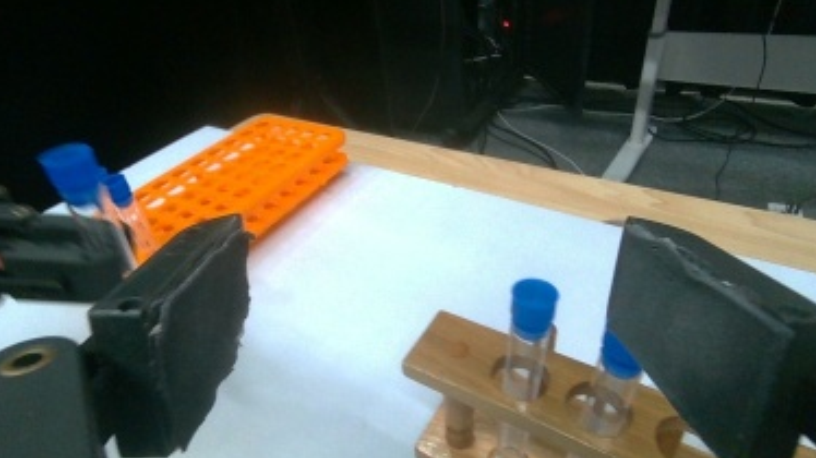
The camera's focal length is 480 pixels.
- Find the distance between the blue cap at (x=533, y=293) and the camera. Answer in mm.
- 170 mm.
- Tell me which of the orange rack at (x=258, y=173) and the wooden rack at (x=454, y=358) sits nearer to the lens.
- The wooden rack.
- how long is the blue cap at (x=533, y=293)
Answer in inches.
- 0.8 in.
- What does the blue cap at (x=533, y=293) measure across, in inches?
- 0.5 in.
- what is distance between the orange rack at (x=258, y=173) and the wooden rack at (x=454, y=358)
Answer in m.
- 0.297 m.
